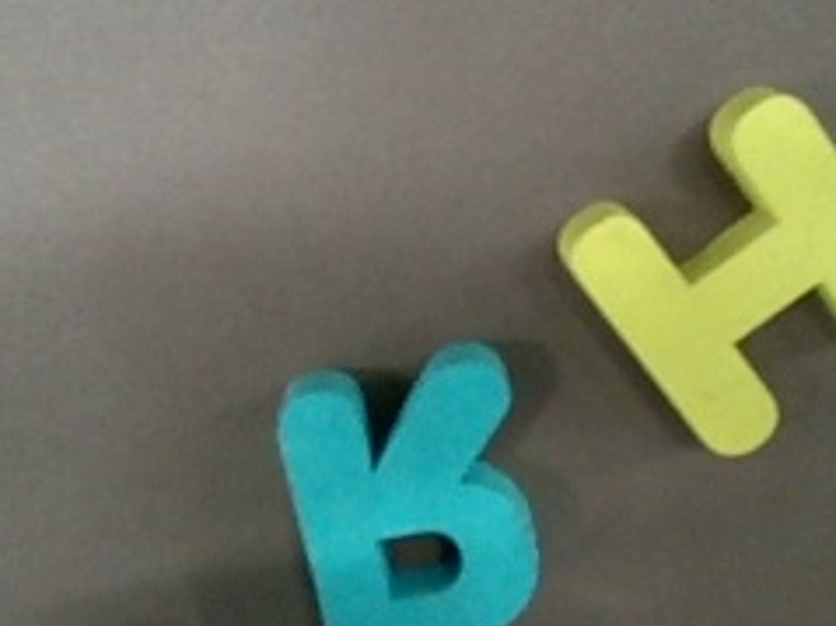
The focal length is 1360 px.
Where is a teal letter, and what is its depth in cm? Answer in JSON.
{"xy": [407, 512], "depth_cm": 14.9}
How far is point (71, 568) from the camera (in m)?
0.159
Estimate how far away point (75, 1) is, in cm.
14.0
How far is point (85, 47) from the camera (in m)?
0.141
